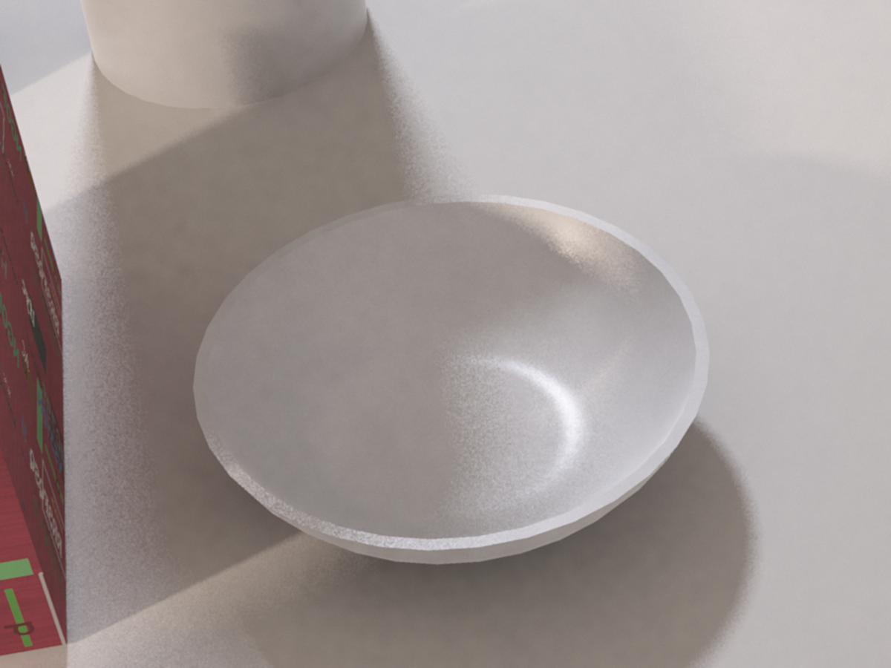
Depth to the bowl at pixel 451,376, please. Reply in plain English.
The bowl at pixel 451,376 sits about 46.9 cm away.

does the camera sit more than 20 cm from the spot at pixel 5,116
yes

i need the depth for the spot at pixel 261,456
Reply in plain English.
About 43.7 cm.

From the camera's point of view, is the spot at pixel 694,167 more than 30 cm away?
yes

Give me the range from the camera to the spot at pixel 82,176. Reply in plain English.
Roughly 54.9 cm from the viewpoint.

Check whether the spot at pixel 708,324 lies at a greater depth than the spot at pixel 268,96.
no

dist the spot at pixel 268,96 to the bowl at pixel 451,376? Reply in plain English.
The distance is about 14.1 cm.

